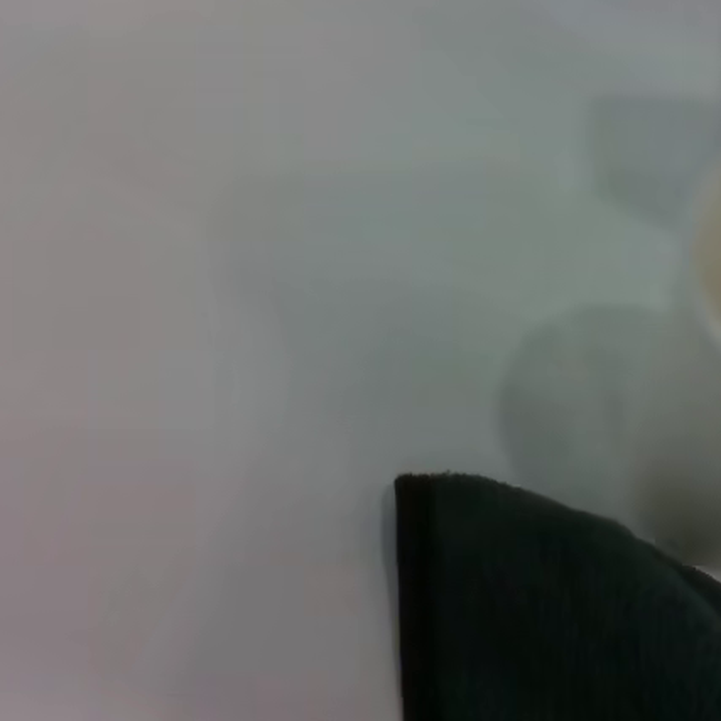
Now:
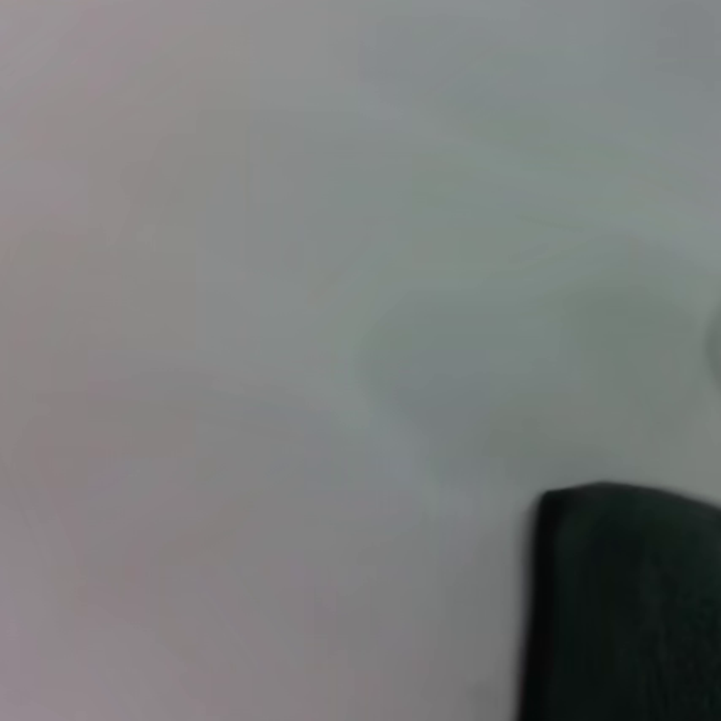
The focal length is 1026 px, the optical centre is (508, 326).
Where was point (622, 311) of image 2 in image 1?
[405, 387]
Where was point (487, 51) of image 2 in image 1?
[198, 57]
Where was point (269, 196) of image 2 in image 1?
out of view
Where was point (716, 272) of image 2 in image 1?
[514, 311]
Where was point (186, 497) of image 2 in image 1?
out of view
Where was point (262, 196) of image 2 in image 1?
out of view
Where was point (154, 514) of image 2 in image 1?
out of view
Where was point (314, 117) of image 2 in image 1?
out of view
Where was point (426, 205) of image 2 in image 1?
[137, 287]
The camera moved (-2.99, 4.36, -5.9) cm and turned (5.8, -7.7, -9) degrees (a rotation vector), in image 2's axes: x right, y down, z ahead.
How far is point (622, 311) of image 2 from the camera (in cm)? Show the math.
In image 1: (405, 387)
Lens distortion: small
With the camera's turn undone = (405, 387) rotated by (-5.8, 7.7, 9) degrees = (526, 485)
Parallax in y = 485 − 311 = 174 px
Pixels from centre = 485 − 326 = 159 px
Depth = (focal length × move down − pixels from centre × move ahead) / parallax = (1026 × 4.36 − 159 × (-5.9)) / 174 = (4473.36 − (-938.1)) / 174 = 5411.46 / 174 = 31.1 cm
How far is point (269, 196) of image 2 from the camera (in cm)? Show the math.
In image 1: out of view, so can't triangulate
Depth ≈ 31.5 cm
